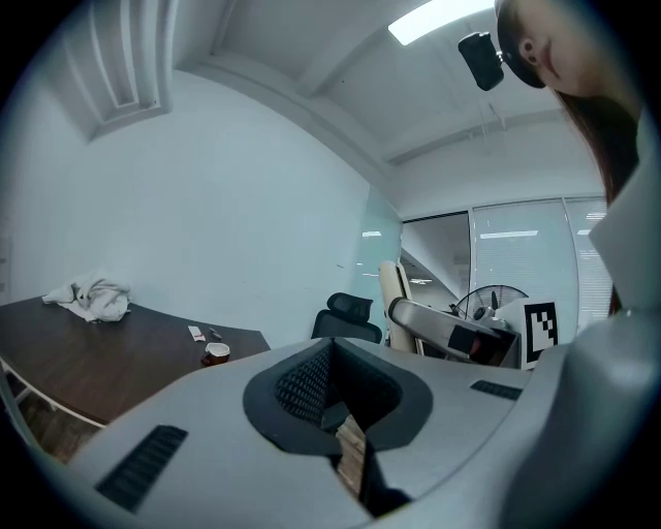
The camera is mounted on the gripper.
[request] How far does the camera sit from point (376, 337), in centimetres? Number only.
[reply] 93.8
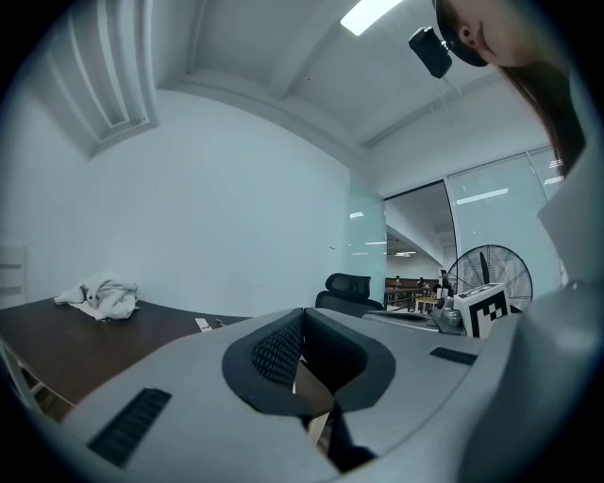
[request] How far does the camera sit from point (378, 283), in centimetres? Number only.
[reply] 185.9
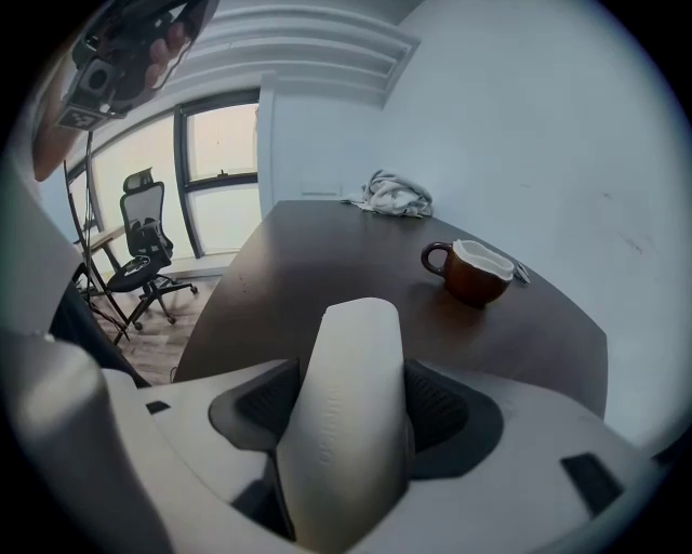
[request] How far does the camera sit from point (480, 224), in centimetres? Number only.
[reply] 59.3
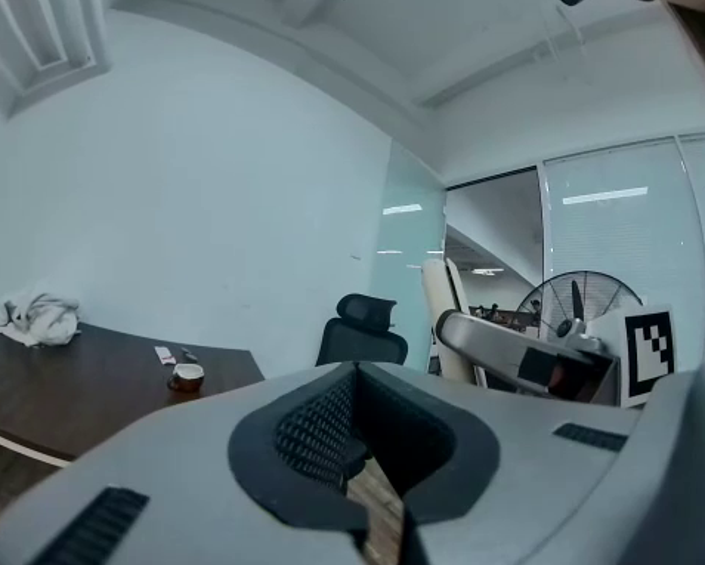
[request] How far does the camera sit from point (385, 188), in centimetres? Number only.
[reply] 178.2
